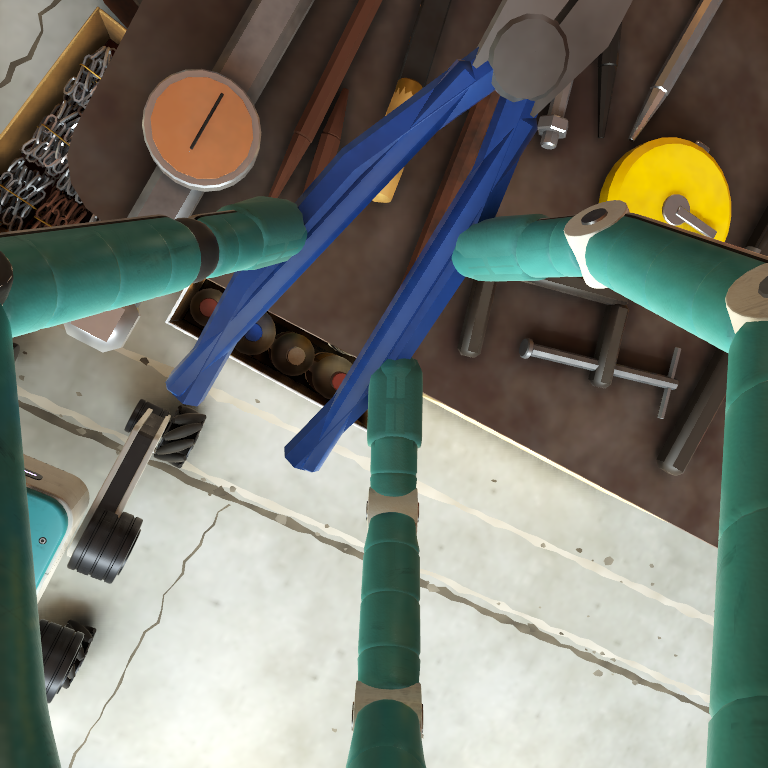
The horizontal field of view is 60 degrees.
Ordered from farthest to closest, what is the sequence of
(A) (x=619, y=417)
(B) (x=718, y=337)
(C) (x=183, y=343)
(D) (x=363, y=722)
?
1. (C) (x=183, y=343)
2. (A) (x=619, y=417)
3. (D) (x=363, y=722)
4. (B) (x=718, y=337)

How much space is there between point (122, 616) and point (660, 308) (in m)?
1.252

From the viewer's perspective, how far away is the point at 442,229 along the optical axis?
163 mm

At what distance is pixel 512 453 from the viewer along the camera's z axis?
4.309 feet

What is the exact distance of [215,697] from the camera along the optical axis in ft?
4.017

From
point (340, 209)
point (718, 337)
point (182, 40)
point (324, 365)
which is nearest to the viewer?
point (718, 337)

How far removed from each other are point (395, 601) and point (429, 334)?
0.358 m

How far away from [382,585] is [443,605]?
1.230 m

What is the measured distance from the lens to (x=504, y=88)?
0.145m

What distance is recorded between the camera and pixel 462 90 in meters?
0.145

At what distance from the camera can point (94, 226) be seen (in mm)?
108

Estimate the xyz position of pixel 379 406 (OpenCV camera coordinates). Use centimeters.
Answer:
(-0.1, 0.6, 17.7)

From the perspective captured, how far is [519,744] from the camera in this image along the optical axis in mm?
1387

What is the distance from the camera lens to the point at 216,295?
0.963m

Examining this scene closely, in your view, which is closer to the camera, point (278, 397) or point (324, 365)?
point (324, 365)

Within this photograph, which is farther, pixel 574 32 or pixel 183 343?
pixel 183 343

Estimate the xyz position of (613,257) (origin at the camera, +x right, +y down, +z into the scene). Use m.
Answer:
(0.042, -0.023, 0.120)

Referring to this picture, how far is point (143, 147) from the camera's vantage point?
43.8 centimetres

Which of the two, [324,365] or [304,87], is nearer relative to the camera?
[304,87]

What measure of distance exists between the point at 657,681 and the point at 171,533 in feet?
3.587

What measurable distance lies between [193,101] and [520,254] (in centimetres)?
33.4

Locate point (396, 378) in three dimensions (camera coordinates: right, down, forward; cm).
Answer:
(0.3, -0.1, 17.8)

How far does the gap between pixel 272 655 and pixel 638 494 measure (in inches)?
35.85
